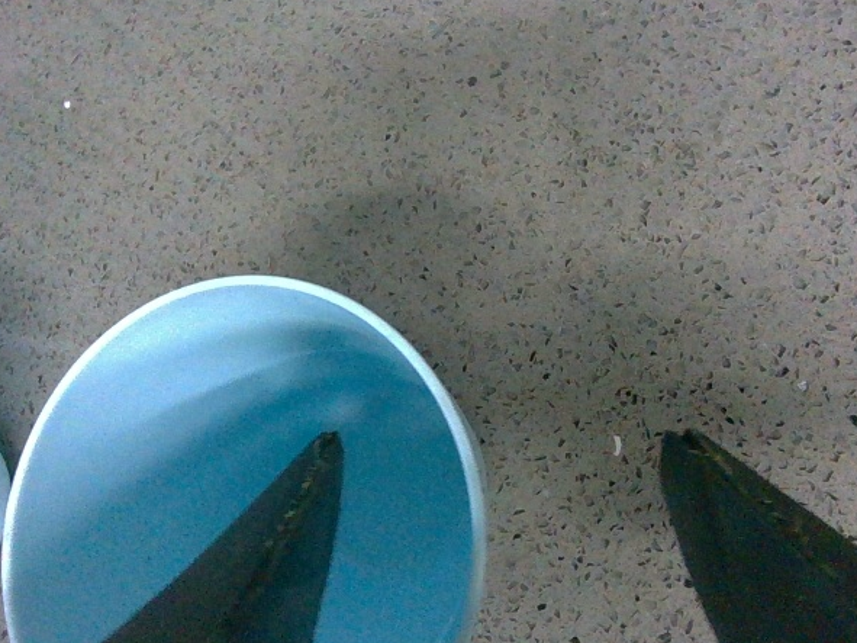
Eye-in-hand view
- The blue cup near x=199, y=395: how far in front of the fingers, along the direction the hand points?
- 0.8 inches
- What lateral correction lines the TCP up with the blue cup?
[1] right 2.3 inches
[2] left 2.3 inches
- 2
